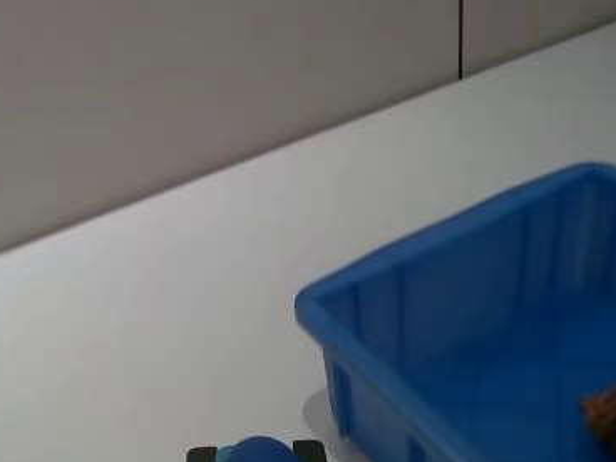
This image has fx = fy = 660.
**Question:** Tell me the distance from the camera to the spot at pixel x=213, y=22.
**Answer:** 48.2 cm

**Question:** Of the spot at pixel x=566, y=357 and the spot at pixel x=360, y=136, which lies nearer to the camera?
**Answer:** the spot at pixel x=566, y=357

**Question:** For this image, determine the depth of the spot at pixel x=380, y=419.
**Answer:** 25.4 cm

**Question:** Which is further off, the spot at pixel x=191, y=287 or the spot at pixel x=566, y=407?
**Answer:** the spot at pixel x=191, y=287

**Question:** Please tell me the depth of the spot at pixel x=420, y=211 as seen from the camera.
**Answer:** 44.8 cm

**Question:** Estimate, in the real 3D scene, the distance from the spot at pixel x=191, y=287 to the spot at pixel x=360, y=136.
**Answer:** 22.1 cm

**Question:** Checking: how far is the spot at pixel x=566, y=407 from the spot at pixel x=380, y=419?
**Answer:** 9.3 cm

